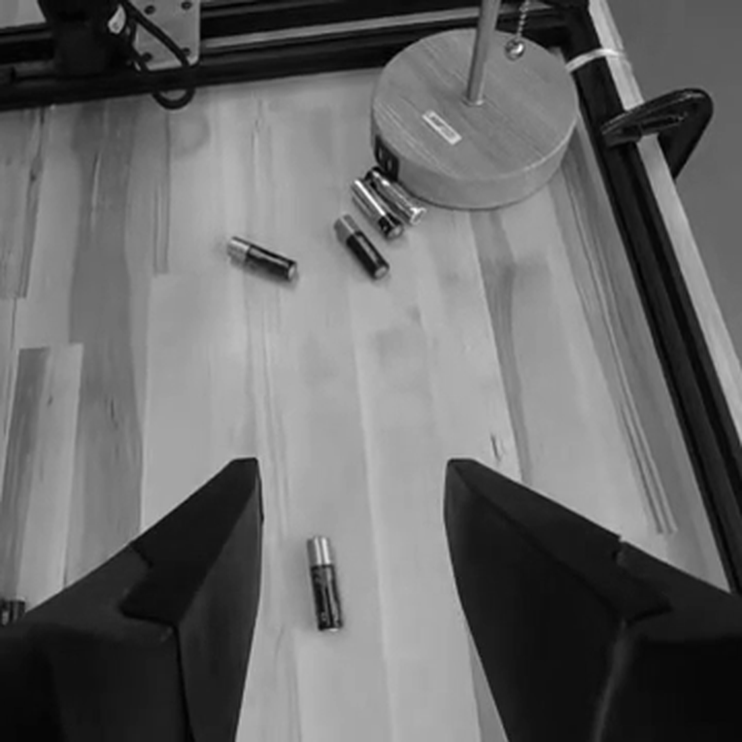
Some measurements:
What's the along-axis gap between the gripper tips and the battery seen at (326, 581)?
0.204 metres
